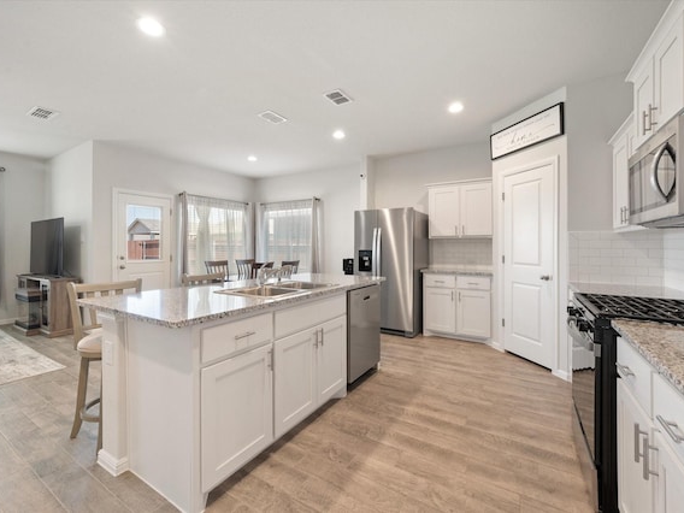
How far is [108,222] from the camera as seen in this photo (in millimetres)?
4471

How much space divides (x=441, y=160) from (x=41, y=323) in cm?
628

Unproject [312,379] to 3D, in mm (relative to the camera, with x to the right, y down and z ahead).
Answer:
(-207, 844, 2211)

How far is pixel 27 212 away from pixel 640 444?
737cm

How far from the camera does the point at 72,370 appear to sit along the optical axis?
3.15 metres

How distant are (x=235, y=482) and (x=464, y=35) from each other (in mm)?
3163

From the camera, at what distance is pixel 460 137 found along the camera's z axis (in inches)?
176

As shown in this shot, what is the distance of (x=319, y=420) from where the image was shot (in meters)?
2.28

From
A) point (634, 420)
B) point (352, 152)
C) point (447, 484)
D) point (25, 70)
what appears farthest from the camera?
point (352, 152)

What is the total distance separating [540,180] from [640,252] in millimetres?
1052

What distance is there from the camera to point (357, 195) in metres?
5.77

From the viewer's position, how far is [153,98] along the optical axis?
3142mm

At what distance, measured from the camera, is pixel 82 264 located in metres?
4.55

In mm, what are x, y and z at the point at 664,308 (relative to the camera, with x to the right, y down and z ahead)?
(1573, 256, 1644)

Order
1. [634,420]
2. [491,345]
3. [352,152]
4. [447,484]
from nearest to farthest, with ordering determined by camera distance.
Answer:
[634,420], [447,484], [491,345], [352,152]

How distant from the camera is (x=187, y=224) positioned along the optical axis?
537cm

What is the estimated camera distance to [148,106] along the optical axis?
3.32 m

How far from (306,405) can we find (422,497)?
86cm

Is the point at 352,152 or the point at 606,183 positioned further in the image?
the point at 352,152

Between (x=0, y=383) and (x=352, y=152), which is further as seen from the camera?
(x=352, y=152)

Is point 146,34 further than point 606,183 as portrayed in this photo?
No

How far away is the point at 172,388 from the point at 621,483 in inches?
75.2

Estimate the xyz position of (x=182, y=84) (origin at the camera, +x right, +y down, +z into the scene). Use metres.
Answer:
(-1.47, -1.57, 2.91)
